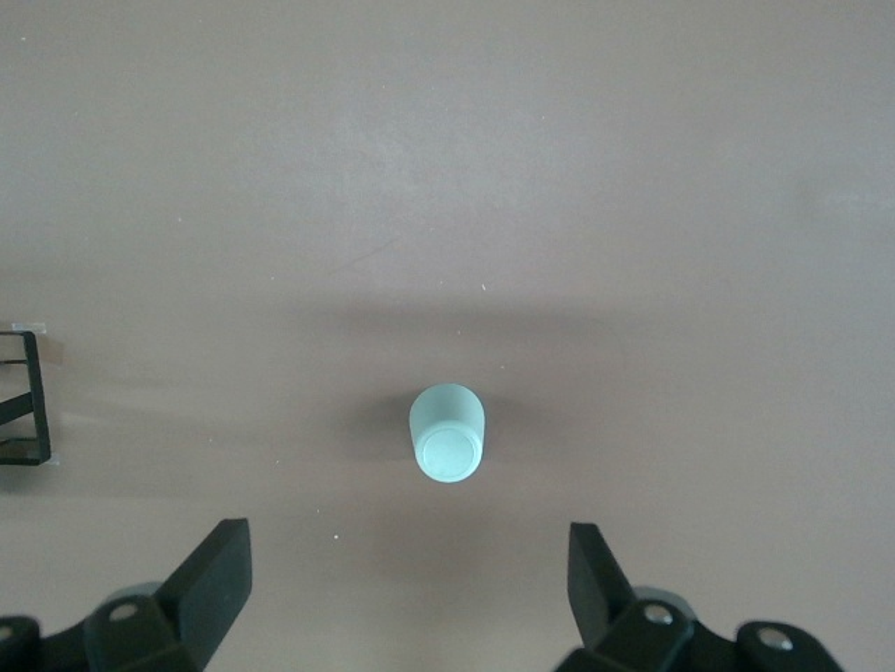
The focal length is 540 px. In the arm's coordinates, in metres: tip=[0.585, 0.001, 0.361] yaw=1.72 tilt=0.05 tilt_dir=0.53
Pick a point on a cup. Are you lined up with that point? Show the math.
Cup: pixel (448, 433)
Where the gripper would land: (428, 338)
Error right in the image ≈ 0.016 m
Error up in the image ≈ -0.065 m
Image right, in the arm's axes = (cos(yaw), sin(yaw)) = (cos(1.72), sin(1.72)) = (-0.149, 0.989)
Image up, in the arm's axes = (-sin(yaw), cos(yaw)) = (-0.989, -0.149)
Move = error right × image right + error up × image up = 0.016 × (-0.149, 0.989) + (-0.065) × (-0.989, -0.149) = (0.062, 0.026) m
Goal = tip + move = (0.585, 0.001) + (0.062, 0.026) = (0.647, 0.027) m
Length of the move = √(0.062² + 0.026²) = 0.067 m
Lined up (within 0.02 m)? 0.067 ≥ 0.02, so no
